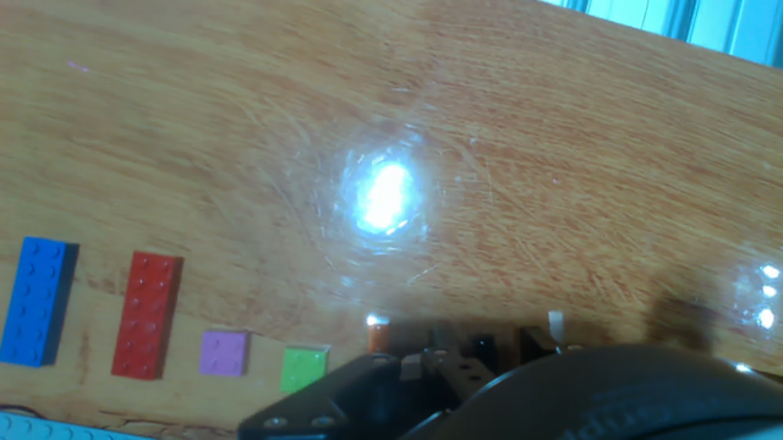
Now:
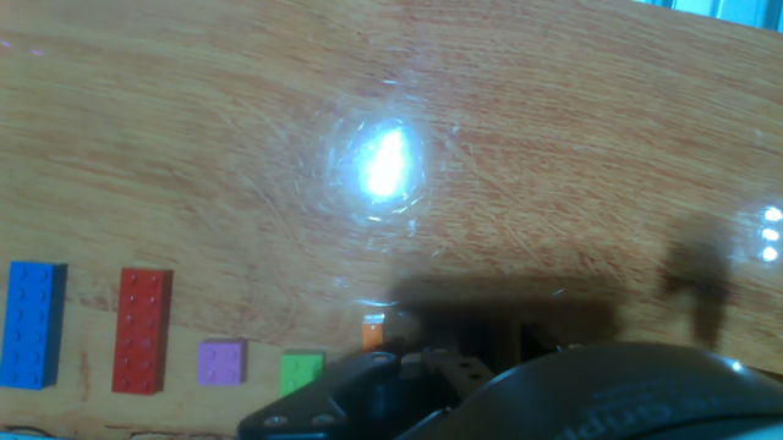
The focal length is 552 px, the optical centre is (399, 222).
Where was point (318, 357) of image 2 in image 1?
[321, 354]
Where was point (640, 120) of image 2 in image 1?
[652, 145]
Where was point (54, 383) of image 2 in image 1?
[52, 362]
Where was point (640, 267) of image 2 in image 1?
[646, 288]
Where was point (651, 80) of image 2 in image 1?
[664, 107]
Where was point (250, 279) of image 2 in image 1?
[259, 272]
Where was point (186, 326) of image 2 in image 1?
[191, 316]
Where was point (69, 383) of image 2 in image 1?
[67, 364]
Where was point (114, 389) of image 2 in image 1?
[113, 371]
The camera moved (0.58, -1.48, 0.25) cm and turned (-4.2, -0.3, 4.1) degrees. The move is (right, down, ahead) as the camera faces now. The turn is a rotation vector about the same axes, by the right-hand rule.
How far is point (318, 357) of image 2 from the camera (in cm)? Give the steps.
In image 1: (321, 354)
Lens distortion: small
Corrected for the turn = (321, 354) rotated by (4.2, 0.3, -4.1) degrees = (333, 317)
Shift in y = 317 - 357 = -40 px
Pixels from centre = 317 - 222 = 95 px
Depth = (focal length * move down - pixels from centre * move ahead) / shift = (552 * (-1.48) - 95 * 0.25) / (-40) = (-816.96 - 23.75) / (-40) = -840.71 / (-40) = 21.0 cm
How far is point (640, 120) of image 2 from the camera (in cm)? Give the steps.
In image 1: (652, 145)
Lens distortion: small
Corrected for the turn = (652, 145) rotated by (4.2, 0.3, -4.1) degrees = (651, 85)
Shift in y = 85 - 120 = -35 px
Pixels from centre = 85 - 222 = -137 px
Depth = (focal length * move down - pixels from centre * move ahead) / shift = (552 * (-1.48) - (-137) * 0.25) / (-35) = (-816.96 - (-34.25)) / (-35) = -782.71 / (-35) = 22.4 cm
